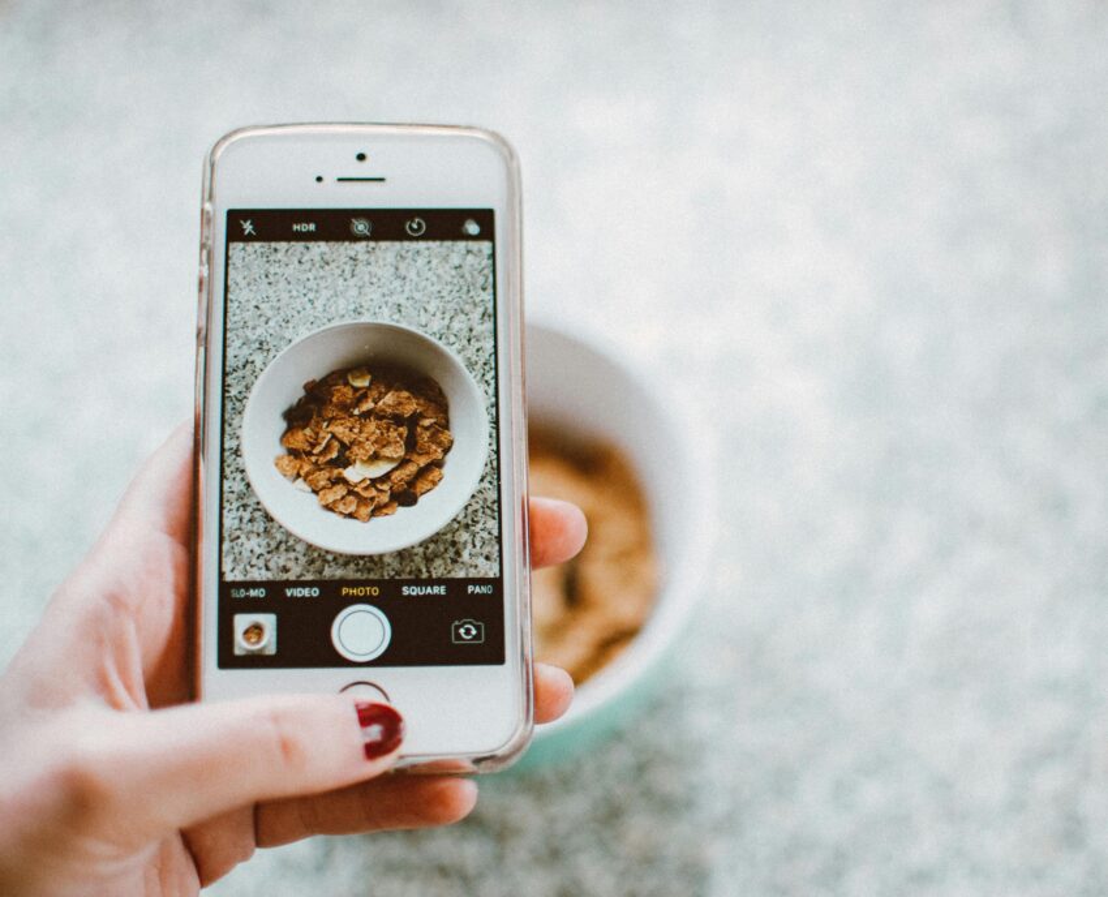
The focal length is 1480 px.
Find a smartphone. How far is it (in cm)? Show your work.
Position in the image: (368, 432)
Edges: (342, 124), (404, 765)
Span in pixels = √((404 − 342)² + (765 − 124)²) = 644 px
Actual span ≈ 12.4 cm
Distance = focal length × actual span / span in pixels = 1480 × 12.4 / 644 = 28.5 cm
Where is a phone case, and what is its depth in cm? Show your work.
Position in the image: (516, 421)
Edges: (313, 124), (485, 771)
Span in pixels = √((485 − 313)² + (771 − 124)²) = 669 px
Actual span ≈ 12.9 cm
Distance = focal length × actual span / span in pixels = 1480 × 12.9 / 669 = 28.5 cm
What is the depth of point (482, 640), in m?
0.281
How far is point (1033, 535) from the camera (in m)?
0.384
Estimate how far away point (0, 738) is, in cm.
25.7
